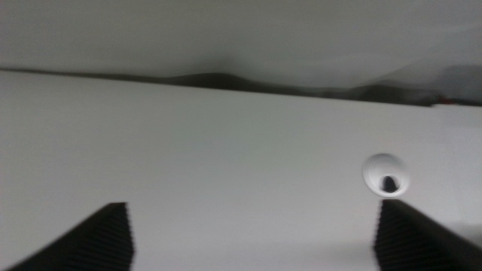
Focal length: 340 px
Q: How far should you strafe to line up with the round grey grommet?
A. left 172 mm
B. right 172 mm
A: B
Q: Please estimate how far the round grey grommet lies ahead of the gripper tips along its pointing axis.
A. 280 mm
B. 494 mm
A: A
